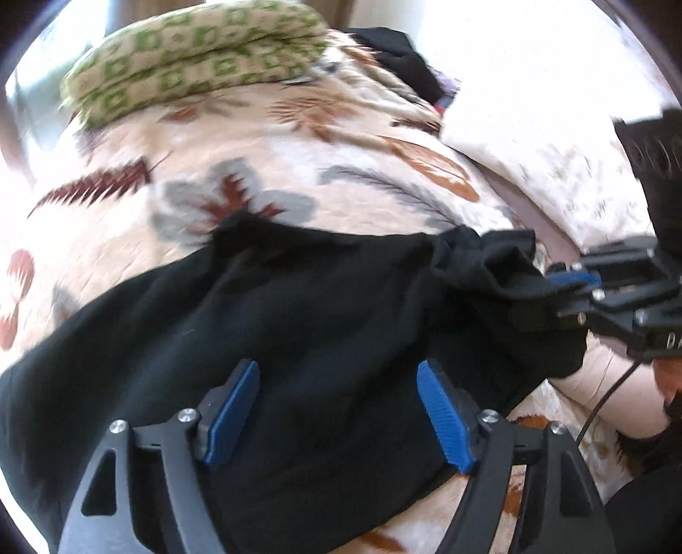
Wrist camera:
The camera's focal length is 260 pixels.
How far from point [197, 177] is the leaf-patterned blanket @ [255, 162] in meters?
Approximately 0.062 meters.
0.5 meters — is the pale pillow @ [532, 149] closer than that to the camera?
Yes.
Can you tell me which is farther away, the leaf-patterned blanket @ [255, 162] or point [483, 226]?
Point [483, 226] is deeper.
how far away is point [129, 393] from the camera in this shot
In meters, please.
I'd estimate 0.100 meters.
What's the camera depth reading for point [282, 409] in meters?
Depth: 0.134 meters.
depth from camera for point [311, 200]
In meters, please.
About 0.227 meters from the camera.
